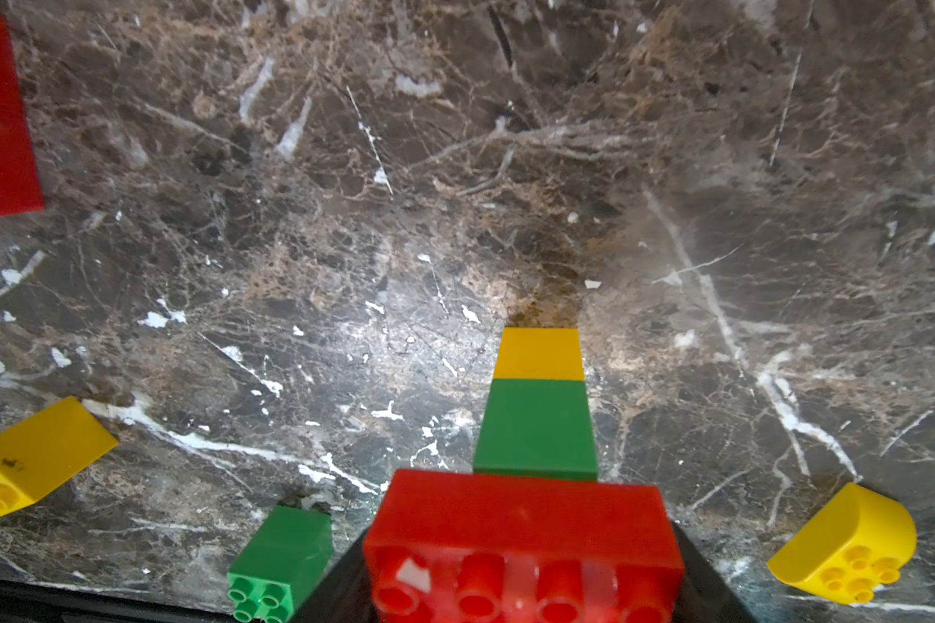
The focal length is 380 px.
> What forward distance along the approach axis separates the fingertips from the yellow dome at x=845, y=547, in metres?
That'd be 0.054m.
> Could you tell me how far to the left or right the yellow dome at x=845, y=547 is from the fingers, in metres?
Approximately 0.150m to the right.
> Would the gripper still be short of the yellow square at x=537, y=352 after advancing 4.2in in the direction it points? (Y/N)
N.
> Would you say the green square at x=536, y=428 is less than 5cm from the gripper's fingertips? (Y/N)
Y.
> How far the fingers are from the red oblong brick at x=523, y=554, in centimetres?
Around 2.3cm, I'd say.
